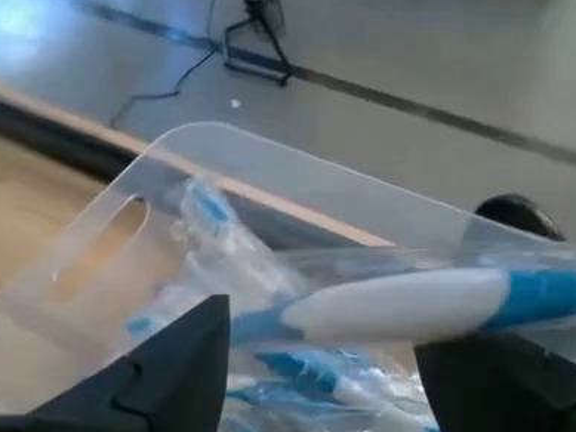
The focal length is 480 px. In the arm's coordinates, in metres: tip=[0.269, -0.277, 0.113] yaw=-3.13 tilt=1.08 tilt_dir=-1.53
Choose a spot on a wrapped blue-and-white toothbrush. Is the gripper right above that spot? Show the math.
Wrapped blue-and-white toothbrush: at (422, 305)
Spot straight below the gripper: (326, 397)
Gap right in the image ≈ 0.014 m
Gap up in the image ≈ -0.016 m (as if seen from straight overhead; perspective puts the point's pixel above the landing spot)
Image right, in the arm's axes = (cos(yaw), sin(yaw)) = (cos(-3.13), sin(-3.13)) = (-1.000, -0.012)
Image up, in the arm's axes = (-sin(yaw), cos(yaw)) = (0.012, -1.000)
Move = gap right × image right + gap up × image up = 0.014 × (-1.000, -0.012) + (-0.016) × (0.012, -1.000) = (-0.014, 0.016) m
Target = tip + move = (0.269, -0.277) + (-0.014, 0.016) = (0.255, -0.261) m
Length of the move = √((-0.014)² + 0.016²) = 0.021 m
Lined up (within 0.02 m)? 0.021 ≥ 0.02, so no
